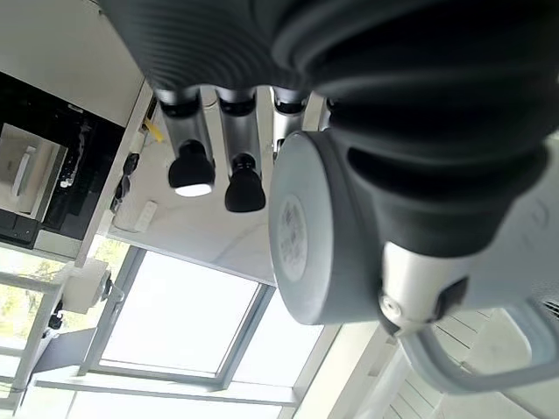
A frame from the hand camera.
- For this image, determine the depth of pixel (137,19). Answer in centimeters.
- Approx. 6.4 cm
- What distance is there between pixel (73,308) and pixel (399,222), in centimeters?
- Approx. 174.0 cm
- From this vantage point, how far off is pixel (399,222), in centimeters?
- Approx. 6.1 cm
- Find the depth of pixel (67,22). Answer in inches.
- Approx. 41.7 in
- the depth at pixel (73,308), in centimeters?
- Approx. 135.2 cm
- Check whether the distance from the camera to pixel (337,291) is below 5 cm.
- Nope
